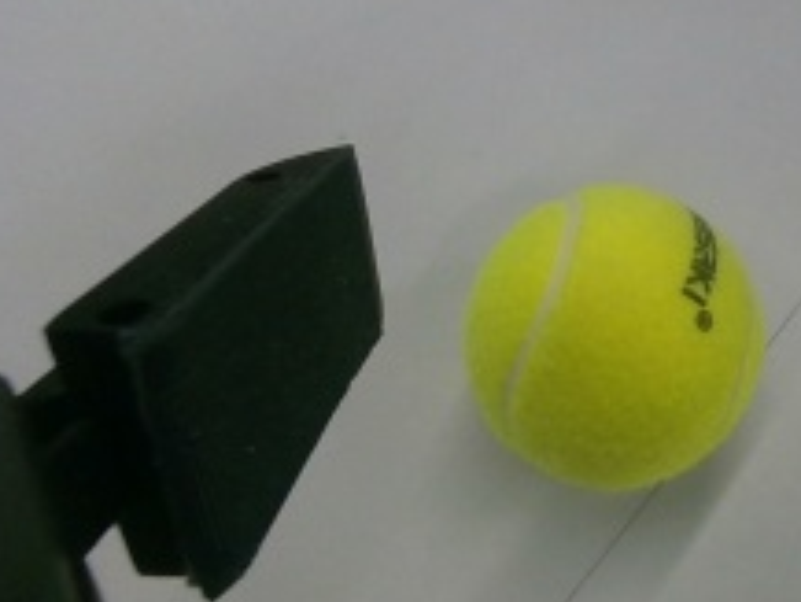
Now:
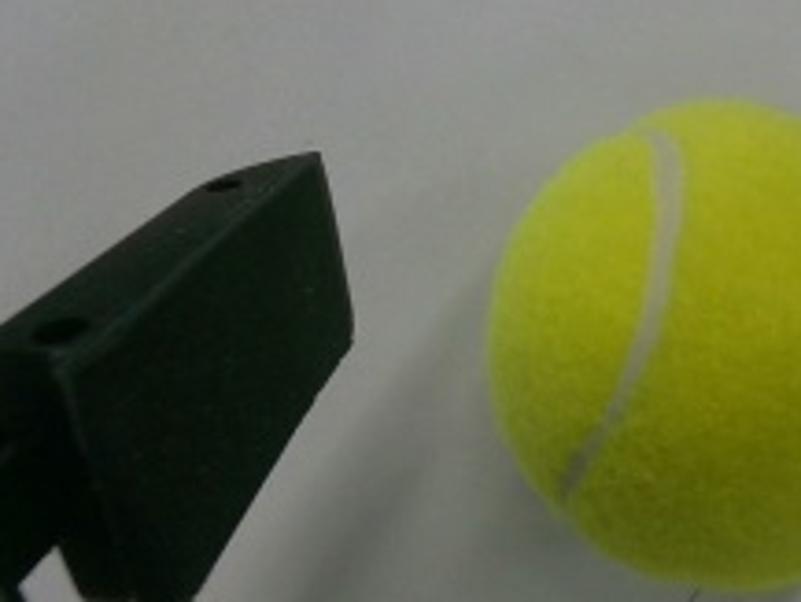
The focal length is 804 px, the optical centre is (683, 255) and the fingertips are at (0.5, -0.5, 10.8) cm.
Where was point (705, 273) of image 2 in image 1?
[589, 252]
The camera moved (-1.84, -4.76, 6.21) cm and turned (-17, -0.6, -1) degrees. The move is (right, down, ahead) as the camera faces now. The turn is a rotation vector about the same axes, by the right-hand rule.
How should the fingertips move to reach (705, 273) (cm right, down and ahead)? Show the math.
In image 1: (589, 252)
Lens distortion: small
Without the rotation = (589, 252) rotated by (17, 0.6, 1) degrees = (596, 4)
Parallax in y = 4 − 273 = -269 px
Pixels from centre = 4 − 255 = -251 px
Depth = (focal length × move down − pixels from centre × move ahead) ÷ parallax = (804 × (-4.76) − (-251) × 6.21) ÷ (-269) = (-3827.04 − (-1558.71)) ÷ (-269) = -2268.33 ÷ (-269) = 8.4 cm
Right of the camera = (x − centre x) × depth ÷ focal length = (705 − 683) × 8.4 ÷ 804 = 0.2 cm
Down from the camera = (y − centre y) × depth ÷ focal length = (273 − 255) × 8.4 ÷ 804 = 0.2 cm
From the fingertips = (right, down, depth) − fingertips = (0.2, 0.2, 8.4) − (0.5, -0.5, 10.8) = (-0.3, 0.7, -2.4) cm
If I closed now, would that point be between the fingertips? yes
